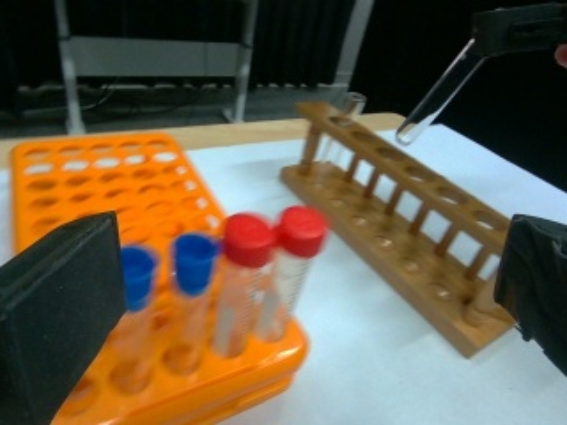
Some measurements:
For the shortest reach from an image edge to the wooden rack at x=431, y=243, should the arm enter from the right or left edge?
right
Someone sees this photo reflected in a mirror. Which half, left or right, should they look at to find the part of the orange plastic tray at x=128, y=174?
right
